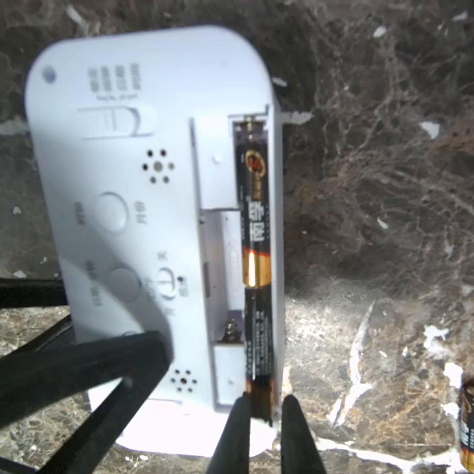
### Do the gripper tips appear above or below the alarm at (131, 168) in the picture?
Below

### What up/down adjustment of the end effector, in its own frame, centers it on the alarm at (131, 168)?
Up: 7.2cm

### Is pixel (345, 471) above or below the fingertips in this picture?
Below

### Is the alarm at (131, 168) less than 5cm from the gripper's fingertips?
No

